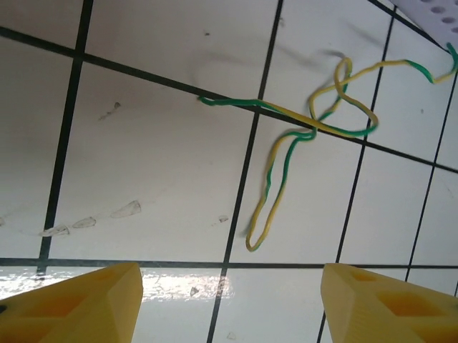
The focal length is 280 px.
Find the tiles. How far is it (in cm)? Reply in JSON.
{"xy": [143, 143], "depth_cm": 14.8}
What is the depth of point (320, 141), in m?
0.20
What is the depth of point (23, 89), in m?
0.12
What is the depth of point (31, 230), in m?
0.13
